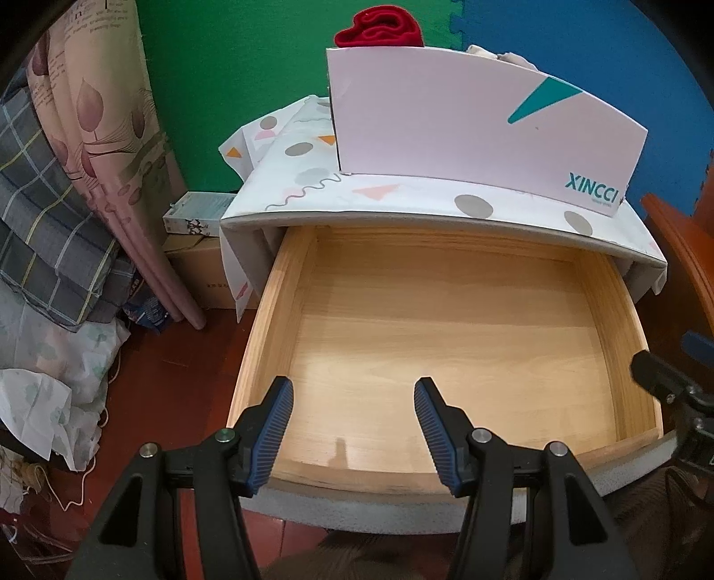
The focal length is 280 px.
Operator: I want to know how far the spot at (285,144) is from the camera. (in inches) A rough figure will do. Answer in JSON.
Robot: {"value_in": 10}
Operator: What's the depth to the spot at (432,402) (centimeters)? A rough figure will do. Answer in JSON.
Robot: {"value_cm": 9}
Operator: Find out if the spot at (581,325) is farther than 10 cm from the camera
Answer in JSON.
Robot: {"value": true}
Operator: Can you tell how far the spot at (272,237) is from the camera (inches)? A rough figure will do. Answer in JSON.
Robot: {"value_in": 10}
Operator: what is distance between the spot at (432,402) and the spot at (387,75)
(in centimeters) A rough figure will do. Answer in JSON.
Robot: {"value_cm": 19}
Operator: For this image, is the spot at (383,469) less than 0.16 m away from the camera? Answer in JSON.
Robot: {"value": false}
